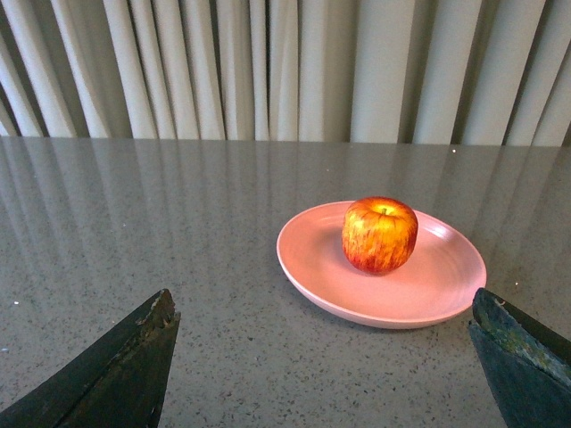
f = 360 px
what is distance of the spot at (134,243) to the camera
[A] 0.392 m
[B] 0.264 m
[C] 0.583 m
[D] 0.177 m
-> A
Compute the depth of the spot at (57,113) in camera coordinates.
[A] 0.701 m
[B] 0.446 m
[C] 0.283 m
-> A
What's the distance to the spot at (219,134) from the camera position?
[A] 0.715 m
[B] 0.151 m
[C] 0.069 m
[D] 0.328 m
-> A
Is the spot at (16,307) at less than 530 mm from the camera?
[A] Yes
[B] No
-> A
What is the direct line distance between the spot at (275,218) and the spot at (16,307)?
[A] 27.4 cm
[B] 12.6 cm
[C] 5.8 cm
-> A
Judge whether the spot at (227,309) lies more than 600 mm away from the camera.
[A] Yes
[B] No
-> B
